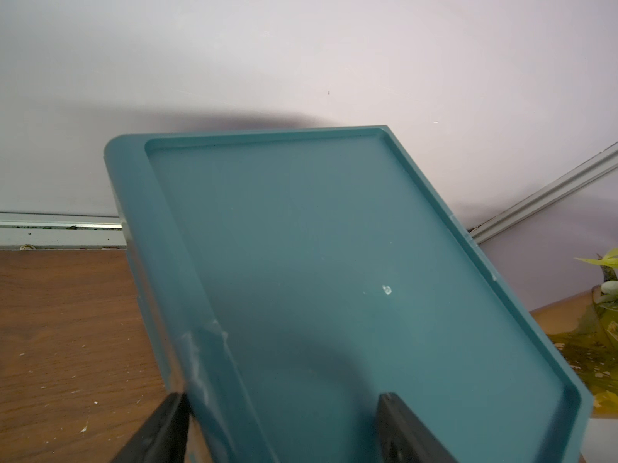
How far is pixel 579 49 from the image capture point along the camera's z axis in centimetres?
30.9

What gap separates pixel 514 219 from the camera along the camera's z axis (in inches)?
22.89

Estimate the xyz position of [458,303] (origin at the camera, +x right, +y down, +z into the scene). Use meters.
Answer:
(0.084, 0.038, 0.153)

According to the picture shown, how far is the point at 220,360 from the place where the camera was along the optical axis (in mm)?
77

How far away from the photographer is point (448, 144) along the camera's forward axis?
0.38 m

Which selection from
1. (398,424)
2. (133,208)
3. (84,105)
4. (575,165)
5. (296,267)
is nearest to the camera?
(398,424)

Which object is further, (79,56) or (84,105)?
(84,105)

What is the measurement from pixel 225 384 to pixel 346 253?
0.08 metres

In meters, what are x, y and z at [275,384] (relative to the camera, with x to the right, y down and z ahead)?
(-0.012, 0.050, 0.089)

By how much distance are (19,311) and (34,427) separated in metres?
0.10

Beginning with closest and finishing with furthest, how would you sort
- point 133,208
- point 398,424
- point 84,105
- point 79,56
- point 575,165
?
point 398,424 → point 133,208 → point 79,56 → point 84,105 → point 575,165

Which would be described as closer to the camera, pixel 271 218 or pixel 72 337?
pixel 271 218

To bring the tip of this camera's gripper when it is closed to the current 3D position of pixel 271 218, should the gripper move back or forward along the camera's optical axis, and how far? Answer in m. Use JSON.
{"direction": "forward", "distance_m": 0.029}

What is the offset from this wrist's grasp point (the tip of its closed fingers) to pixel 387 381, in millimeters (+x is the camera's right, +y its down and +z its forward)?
(40, 4, 16)

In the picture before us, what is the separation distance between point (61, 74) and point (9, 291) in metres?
0.20

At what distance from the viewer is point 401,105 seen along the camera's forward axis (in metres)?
0.30

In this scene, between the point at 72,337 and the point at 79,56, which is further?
the point at 72,337

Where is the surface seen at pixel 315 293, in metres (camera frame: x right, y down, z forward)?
(0.002, 0.026, 0.113)

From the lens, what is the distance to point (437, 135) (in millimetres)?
357

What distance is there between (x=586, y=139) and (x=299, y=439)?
606 mm

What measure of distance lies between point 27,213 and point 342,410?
0.37m

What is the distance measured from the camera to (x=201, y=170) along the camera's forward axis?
11.7cm

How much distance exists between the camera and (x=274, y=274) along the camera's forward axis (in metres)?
0.11

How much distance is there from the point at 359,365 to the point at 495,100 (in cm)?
36.2

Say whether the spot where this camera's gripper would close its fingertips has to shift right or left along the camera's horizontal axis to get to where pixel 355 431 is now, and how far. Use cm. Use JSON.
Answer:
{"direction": "right", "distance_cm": 2.4}

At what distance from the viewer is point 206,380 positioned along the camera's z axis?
72 millimetres

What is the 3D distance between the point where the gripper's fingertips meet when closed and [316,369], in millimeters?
13
